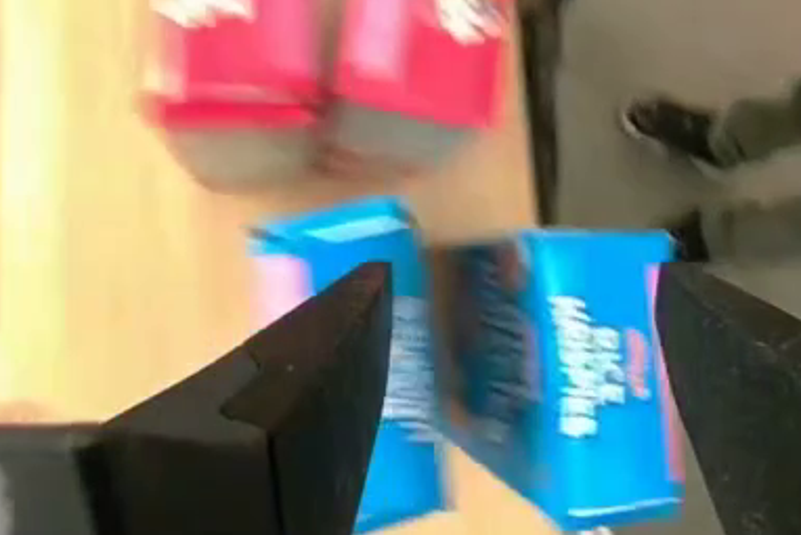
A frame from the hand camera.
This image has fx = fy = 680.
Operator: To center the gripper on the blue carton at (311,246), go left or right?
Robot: Left.
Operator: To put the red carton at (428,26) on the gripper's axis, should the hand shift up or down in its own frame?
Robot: Up.
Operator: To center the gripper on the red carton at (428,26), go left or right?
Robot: Left.
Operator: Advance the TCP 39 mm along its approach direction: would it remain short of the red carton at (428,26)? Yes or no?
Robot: Yes.
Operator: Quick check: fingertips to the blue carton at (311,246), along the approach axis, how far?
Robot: About 4.2 cm.
